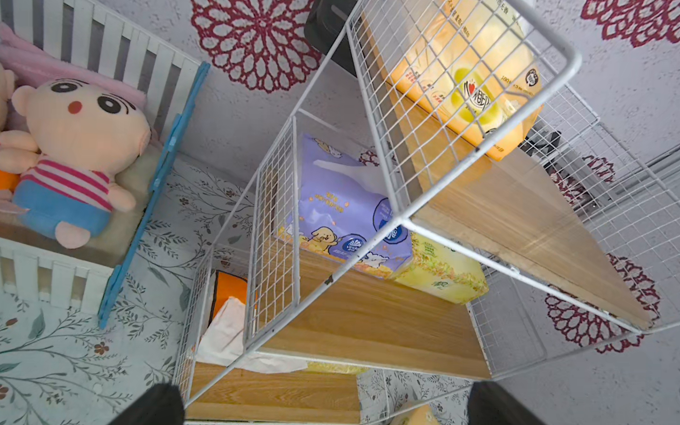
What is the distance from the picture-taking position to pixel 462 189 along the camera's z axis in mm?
179

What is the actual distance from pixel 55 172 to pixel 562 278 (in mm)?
458

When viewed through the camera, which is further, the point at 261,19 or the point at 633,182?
the point at 633,182

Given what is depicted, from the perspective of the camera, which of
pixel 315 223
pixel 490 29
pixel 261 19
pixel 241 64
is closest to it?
pixel 490 29

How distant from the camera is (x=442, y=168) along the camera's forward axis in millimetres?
147

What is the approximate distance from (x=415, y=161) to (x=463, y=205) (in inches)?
1.49

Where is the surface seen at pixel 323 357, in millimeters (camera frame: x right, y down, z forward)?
(-14, 112, 261)

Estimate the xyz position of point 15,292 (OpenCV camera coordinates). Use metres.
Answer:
(-0.367, 0.085, 0.352)

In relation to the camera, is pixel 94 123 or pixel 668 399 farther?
pixel 668 399

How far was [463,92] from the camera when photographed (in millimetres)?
169

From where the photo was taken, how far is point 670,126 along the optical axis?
60.8 cm

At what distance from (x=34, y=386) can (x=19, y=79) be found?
34.1 cm

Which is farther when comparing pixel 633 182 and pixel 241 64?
pixel 633 182

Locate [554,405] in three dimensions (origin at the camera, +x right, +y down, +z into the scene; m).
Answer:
(0.485, 0.409, 0.726)

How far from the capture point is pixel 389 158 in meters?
0.16

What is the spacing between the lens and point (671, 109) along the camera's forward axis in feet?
1.91

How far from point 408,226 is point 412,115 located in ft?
0.21

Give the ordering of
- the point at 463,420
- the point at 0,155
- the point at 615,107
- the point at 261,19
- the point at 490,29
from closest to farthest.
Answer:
the point at 490,29
the point at 0,155
the point at 261,19
the point at 615,107
the point at 463,420

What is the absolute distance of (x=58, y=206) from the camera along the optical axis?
1.069ft

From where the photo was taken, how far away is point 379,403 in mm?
564

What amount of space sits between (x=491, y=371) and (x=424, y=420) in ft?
1.22

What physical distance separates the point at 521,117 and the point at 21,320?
50.2 centimetres

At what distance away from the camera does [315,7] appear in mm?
390
